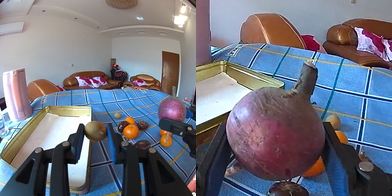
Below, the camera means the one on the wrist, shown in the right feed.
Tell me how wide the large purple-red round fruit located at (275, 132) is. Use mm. I'd say 44 mm.
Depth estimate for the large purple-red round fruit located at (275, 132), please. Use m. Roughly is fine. Around 0.08 m.
